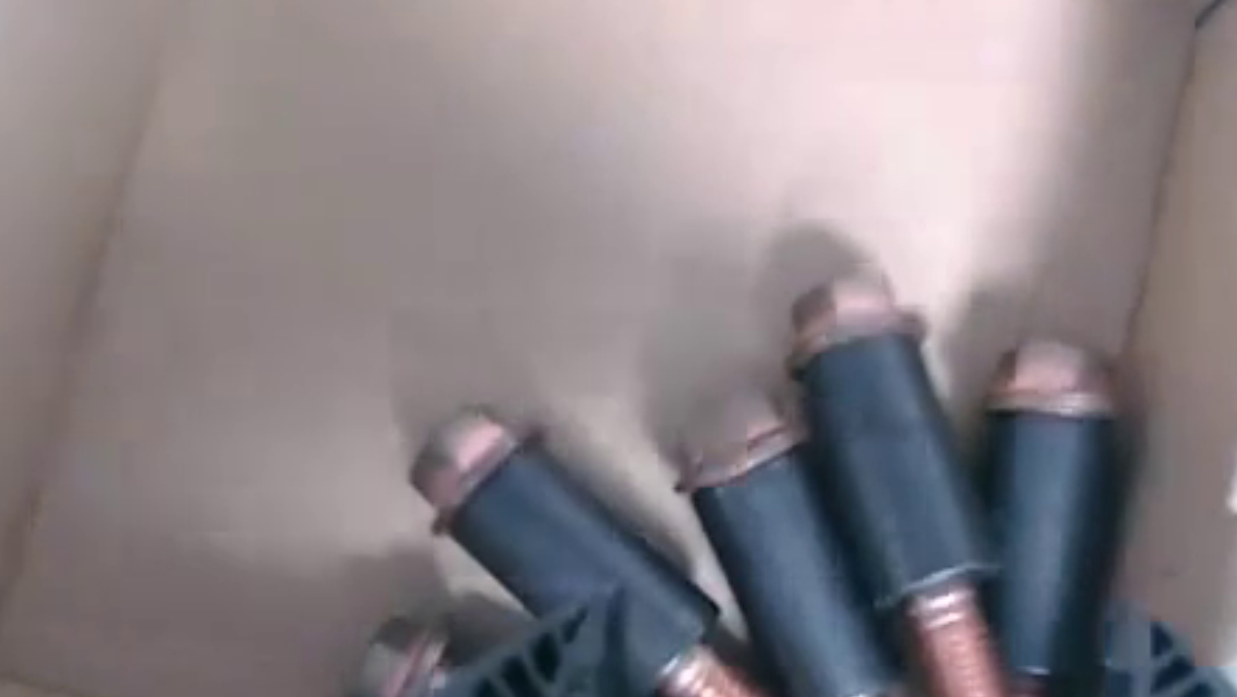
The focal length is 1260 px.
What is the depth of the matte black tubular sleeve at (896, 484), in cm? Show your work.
True size ≈ 3.5 cm
Edges: (844, 342), (933, 586)
Size in pixels = sqrt((933 - 844)^2 + (586 - 342)^2) = 260 px
Depth = focal length * true size / size in pixels = 1260 * 3.5 / 260 = 17.0 cm
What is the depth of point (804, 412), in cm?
17.8
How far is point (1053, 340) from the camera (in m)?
0.192
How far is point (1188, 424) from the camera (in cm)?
16.6
